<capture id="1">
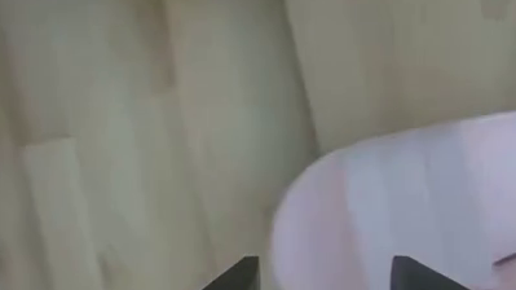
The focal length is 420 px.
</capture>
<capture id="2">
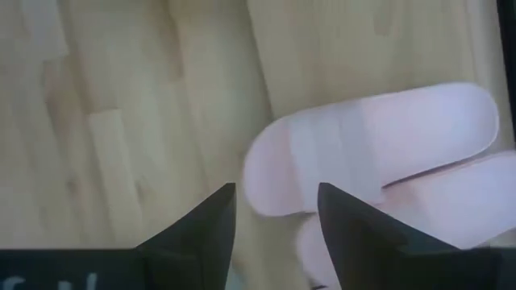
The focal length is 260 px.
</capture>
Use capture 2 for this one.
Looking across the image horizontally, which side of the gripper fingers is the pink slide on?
Right.
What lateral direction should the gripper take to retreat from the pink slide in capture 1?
Left.
